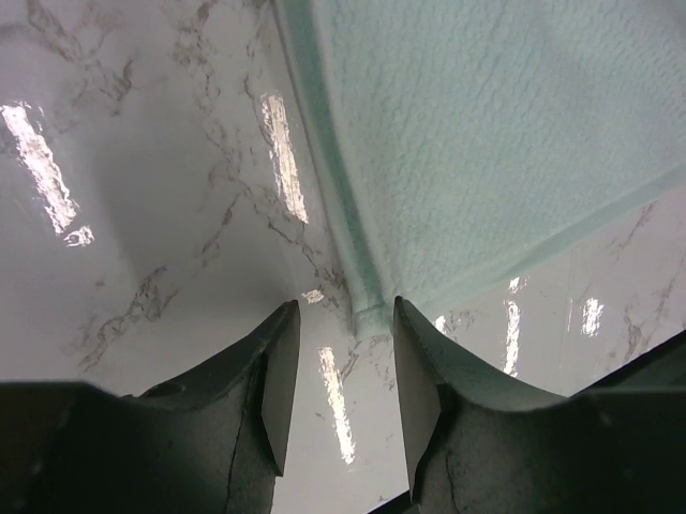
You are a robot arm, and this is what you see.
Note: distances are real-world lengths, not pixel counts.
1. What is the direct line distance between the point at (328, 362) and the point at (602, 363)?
Roughly 8.1 in
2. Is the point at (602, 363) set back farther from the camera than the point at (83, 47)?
Yep
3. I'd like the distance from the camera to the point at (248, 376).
Roughly 3.3 in
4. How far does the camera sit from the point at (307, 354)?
Roughly 6.5 in
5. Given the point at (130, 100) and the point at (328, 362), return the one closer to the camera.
The point at (130, 100)
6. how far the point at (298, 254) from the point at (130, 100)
Roughly 2.7 in
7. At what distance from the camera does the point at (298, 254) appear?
Roughly 5.8 in
